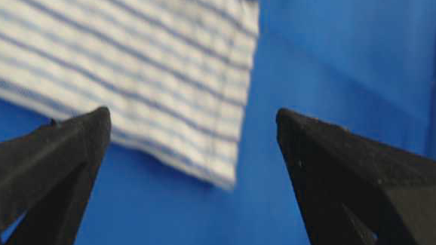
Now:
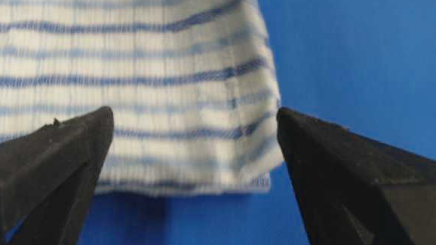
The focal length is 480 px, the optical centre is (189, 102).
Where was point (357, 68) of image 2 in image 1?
hidden
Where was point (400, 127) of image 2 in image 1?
hidden
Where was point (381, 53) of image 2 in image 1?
hidden
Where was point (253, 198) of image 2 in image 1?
[208, 190]
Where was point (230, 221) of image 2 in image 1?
[191, 199]
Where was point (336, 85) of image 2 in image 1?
hidden
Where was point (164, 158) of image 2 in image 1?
[168, 143]
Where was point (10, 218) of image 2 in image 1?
on the gripper
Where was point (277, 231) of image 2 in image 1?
[216, 216]
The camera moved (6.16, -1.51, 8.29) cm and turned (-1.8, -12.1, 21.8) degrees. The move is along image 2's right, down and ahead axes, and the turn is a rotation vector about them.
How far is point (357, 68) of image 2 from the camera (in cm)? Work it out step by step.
Match in image 1: hidden, so can't triangulate
Estimated depth ≈ 23.2 cm
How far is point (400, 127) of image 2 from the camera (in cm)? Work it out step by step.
Match in image 1: hidden, so can't triangulate
Estimated depth ≈ 22.3 cm
